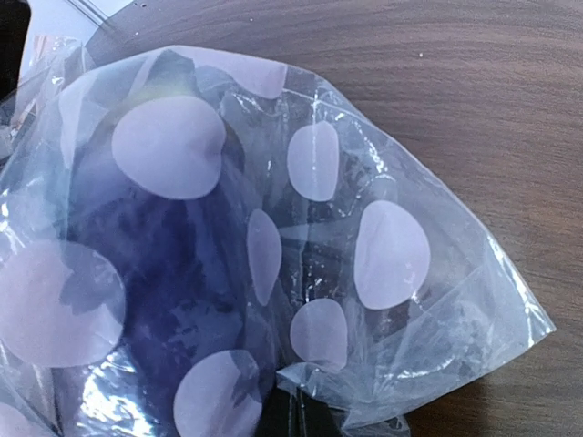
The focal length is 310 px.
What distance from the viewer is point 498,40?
0.118 m

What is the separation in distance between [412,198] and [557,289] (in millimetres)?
67

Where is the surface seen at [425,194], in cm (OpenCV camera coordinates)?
(5.0, -0.9, 11.3)

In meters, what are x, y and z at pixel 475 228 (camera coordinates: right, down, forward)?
(0.066, 0.005, 0.101)

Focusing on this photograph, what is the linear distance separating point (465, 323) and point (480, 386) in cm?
2.4

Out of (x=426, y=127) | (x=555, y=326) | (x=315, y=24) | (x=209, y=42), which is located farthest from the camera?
(x=209, y=42)

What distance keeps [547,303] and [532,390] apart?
31 mm

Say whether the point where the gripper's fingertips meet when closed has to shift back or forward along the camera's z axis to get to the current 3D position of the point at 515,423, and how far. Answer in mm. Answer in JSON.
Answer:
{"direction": "back", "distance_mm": 22}

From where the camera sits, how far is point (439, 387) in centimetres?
8.7

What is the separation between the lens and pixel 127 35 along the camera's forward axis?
1.213 feet

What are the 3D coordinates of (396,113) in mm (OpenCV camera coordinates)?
(46, -47, 130)

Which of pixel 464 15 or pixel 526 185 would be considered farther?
pixel 464 15

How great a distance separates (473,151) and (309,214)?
7.3 cm

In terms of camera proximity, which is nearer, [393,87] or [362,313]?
[362,313]

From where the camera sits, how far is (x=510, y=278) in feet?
0.295

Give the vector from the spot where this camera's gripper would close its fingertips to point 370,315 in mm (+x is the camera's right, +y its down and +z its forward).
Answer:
(25, -19, 14)

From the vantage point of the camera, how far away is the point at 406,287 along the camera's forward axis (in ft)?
0.344

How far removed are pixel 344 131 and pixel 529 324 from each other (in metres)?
0.110

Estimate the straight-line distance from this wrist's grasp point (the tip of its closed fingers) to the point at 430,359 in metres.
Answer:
0.045

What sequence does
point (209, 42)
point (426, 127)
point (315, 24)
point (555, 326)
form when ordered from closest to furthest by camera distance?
point (555, 326)
point (426, 127)
point (315, 24)
point (209, 42)

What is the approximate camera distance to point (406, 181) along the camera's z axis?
0.385 ft

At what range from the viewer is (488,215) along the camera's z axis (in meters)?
0.100

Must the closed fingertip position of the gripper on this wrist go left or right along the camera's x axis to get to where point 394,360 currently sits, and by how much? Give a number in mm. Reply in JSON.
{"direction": "right", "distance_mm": 33}

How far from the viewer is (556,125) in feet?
0.311

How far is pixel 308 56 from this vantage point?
0.167 meters

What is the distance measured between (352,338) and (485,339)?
0.048 m

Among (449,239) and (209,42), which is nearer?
(449,239)
